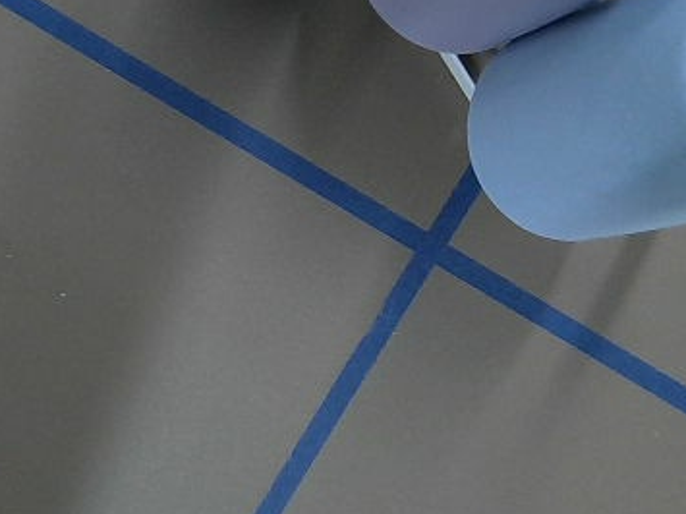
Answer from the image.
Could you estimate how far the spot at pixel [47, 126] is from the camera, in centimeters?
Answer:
36.0 cm
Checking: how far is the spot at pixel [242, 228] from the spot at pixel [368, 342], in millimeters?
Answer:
72 mm
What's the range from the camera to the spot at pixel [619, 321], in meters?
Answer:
0.392 m
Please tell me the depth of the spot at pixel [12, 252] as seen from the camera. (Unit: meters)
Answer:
0.362 m
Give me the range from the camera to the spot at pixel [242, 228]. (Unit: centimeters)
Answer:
37.2 cm
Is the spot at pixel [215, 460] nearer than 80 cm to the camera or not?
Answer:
yes
